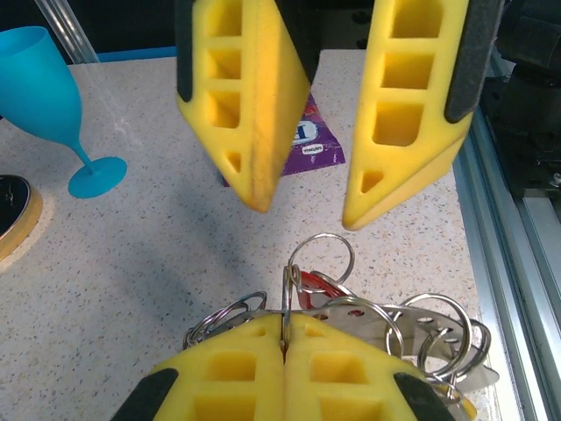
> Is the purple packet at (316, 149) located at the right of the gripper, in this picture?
yep
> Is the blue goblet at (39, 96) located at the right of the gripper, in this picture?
nope
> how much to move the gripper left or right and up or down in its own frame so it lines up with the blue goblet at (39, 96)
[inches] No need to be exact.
left 9 inches, up 1 inch
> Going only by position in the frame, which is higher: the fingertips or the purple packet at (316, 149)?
the purple packet at (316, 149)
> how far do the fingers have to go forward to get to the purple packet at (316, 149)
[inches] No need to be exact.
12 inches
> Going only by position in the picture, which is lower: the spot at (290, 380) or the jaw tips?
the spot at (290, 380)
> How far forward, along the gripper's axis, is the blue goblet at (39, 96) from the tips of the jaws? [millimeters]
255 millimeters
